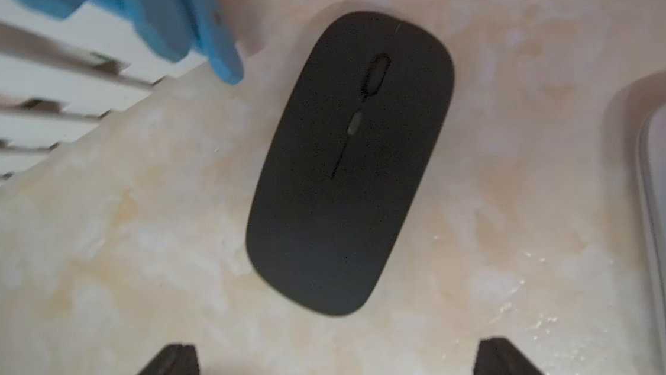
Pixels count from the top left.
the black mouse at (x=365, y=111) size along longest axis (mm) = 111
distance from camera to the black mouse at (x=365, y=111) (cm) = 15.1
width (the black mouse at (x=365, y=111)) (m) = 0.058
